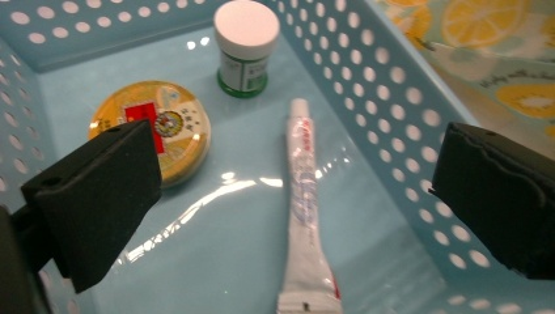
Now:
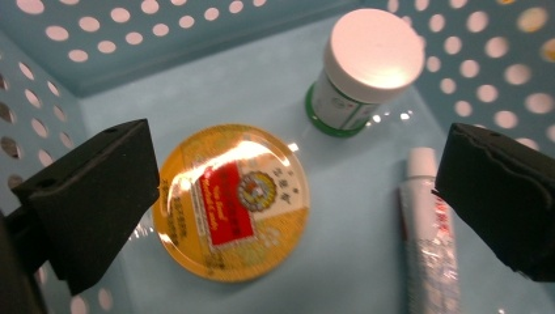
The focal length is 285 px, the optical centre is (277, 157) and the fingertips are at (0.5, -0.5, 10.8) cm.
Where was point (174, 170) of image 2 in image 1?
[108, 111]
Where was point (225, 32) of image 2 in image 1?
[157, 27]
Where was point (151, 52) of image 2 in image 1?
[96, 41]
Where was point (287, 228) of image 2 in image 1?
[189, 147]
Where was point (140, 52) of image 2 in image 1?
[88, 40]
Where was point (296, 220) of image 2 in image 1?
[196, 142]
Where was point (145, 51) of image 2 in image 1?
[92, 39]
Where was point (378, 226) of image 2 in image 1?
[269, 155]
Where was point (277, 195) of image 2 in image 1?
[183, 126]
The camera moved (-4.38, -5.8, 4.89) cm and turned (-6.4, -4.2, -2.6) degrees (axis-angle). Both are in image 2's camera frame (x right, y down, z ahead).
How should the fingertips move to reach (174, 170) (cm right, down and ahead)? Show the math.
In image 1: (108, 111)
Lens distortion: small
Corrected for the turn = (108, 111) rotated by (6.4, 4.2, 2.6) degrees = (134, 73)
Parallax in y = 73 - 170 = -97 px
Pixels from centre = 73 - 157 = -84 px
Depth = (focal length * move down - pixels from centre * move ahead) / parallax = (285 * (-5.8) - (-84) * 4.89) / (-97) = (-1653 - (-410.76)) / (-97) = -1242.24 / (-97) = 12.8 cm
Right of the camera = (x - centre x) * depth / focal length = (174 - 277) * 12.8 / 285 = -4.6 cm
Down from the camera = (y - centre y) * depth / focal length = (170 - 157) * 12.8 / 285 = 0.6 cm
Offset = (right, down, depth) - fingertips = (-4.6, 0.6, 12.8) - (0.5, -0.5, 10.8) = (-5.1, 1.1, 2.0) cm
Between the fingers? no
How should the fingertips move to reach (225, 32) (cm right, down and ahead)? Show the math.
In image 1: (157, 27)
Lens distortion: small
Corrected for the turn = (157, 27) rotated by (6.4, 4.2, 2.6) degrees = (181, -15)
Parallax in y = -15 - 32 = -47 px
Pixels from centre = -15 - 157 = -172 px
Depth = (focal length * move down - pixels from centre * move ahead) / parallax = (285 * (-5.8) - (-172) * 4.89) / (-47) = (-1653 - (-841.08)) / (-47) = -811.92 / (-47) = 17.3 cm
Right of the camera = (x - centre x) * depth / focal length = (225 - 277) * 17.3 / 285 = -3.2 cm
Down from the camera = (y - centre y) * depth / focal length = (32 - 157) * 17.3 / 285 = -7.6 cm
Offset = (right, down, depth) - fingertips = (-3.2, -7.6, 17.3) - (0.5, -0.5, 10.8) = (-3.7, -7.1, 6.5) cm
Between the fingers? no
